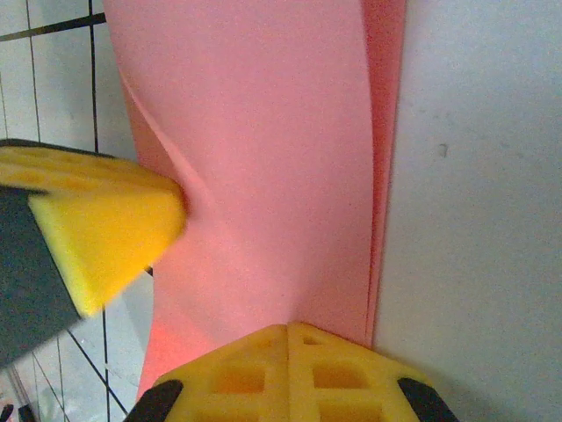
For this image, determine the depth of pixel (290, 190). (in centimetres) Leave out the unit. 8.0
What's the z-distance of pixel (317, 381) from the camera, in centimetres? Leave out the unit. 6.9
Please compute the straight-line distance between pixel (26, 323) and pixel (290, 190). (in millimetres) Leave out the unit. 72
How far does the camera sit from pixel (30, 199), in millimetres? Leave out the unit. 79
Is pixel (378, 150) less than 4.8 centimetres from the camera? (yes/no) no
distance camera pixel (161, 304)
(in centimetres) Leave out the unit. 13.7
